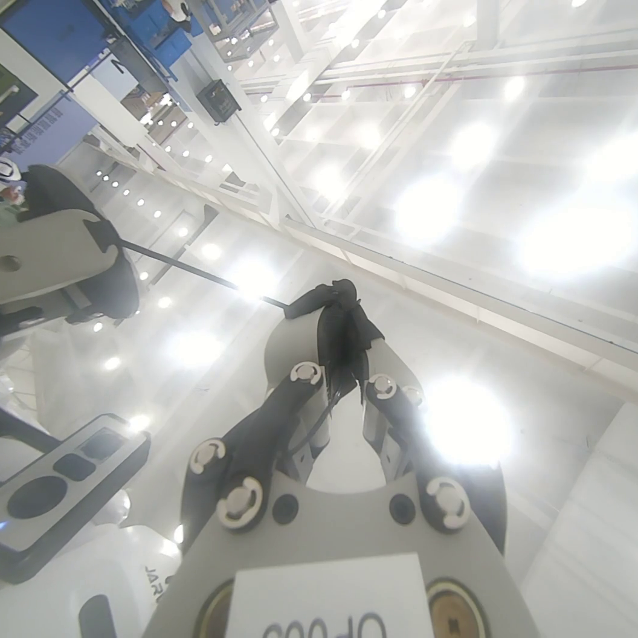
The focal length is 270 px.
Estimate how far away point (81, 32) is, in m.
3.776
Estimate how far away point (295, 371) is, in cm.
9.6
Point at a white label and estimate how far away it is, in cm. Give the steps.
Position in the image: (377, 597)
Endpoints: (233, 595), (426, 595)
Span in the image = 426 - 233 = 193 px
Real span ≈ 3.5 cm
Distance = focal length × real span / span in the image = 270 × 3.5 / 193 = 4.9 cm
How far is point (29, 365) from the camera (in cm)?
554.8
